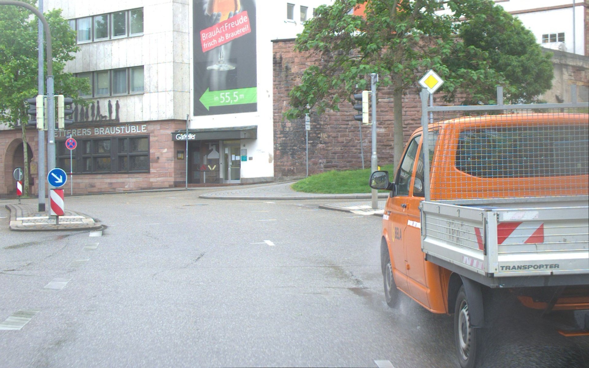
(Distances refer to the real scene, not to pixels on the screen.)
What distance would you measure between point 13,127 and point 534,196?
6328 centimetres

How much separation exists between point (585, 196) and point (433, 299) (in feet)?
4.95

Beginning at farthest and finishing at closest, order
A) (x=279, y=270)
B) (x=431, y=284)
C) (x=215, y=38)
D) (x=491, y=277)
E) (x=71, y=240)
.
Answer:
(x=215, y=38)
(x=71, y=240)
(x=279, y=270)
(x=431, y=284)
(x=491, y=277)

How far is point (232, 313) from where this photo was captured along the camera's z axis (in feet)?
35.0

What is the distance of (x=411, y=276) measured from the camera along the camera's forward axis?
9928 millimetres

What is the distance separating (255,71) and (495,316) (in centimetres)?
5047

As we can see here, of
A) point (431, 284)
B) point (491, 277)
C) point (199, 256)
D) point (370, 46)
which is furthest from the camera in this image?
point (370, 46)

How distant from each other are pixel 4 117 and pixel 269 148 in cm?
2197

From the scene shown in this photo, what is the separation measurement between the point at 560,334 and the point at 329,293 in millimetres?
6099

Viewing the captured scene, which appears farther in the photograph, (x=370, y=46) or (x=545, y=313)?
(x=370, y=46)

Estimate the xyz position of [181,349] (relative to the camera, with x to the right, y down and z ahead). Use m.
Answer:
(-0.92, 1.40, 8.72)

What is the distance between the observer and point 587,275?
19.7 ft

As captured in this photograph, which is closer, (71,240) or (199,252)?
(199,252)

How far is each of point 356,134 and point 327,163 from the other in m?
2.07

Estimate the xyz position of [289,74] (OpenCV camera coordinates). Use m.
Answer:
(-0.18, -5.45, 54.67)

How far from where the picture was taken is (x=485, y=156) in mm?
8067

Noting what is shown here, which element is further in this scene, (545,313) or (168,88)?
(168,88)

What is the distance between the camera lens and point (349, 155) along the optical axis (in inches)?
2114

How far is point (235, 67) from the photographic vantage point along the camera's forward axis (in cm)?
5735

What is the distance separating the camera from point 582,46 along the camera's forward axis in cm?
6812

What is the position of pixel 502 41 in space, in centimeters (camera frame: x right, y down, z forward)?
(847, -556, 4237)

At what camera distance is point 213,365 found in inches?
314

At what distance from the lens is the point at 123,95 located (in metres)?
61.4
